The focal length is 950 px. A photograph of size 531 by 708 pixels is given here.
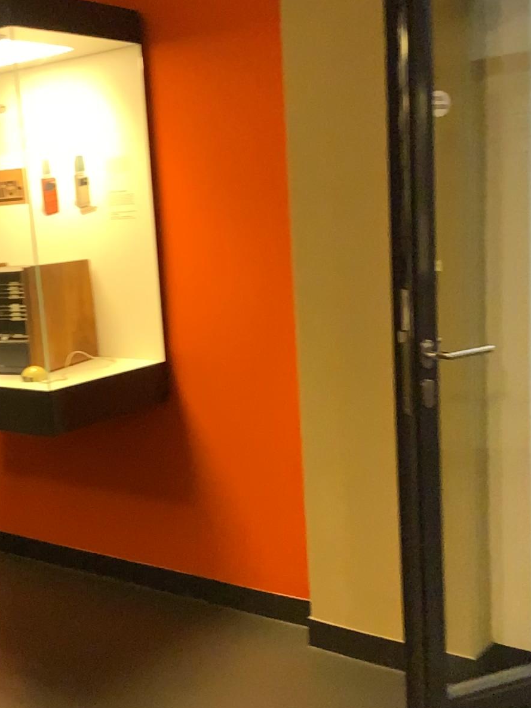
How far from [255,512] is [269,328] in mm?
662

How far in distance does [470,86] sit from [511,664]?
1.62 m

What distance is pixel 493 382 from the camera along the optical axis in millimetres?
2769

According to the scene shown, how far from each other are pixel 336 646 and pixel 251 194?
4.88 feet

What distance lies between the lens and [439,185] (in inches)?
103

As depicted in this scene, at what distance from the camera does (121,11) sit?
10.5ft

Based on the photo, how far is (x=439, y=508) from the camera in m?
2.54

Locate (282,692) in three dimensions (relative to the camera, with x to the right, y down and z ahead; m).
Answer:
(0.05, 1.01, 2.82)

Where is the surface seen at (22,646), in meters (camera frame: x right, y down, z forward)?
(-0.82, 1.00, 3.15)

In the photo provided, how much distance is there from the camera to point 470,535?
110 inches

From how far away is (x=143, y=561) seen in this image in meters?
3.66

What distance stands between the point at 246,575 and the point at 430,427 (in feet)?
4.02

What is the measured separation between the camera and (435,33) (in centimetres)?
254

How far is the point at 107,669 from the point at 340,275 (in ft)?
4.74

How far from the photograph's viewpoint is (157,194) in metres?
3.33

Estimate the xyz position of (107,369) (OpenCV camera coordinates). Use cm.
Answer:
(-53, 5, 318)

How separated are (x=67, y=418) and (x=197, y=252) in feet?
2.38

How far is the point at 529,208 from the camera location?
8.86 feet
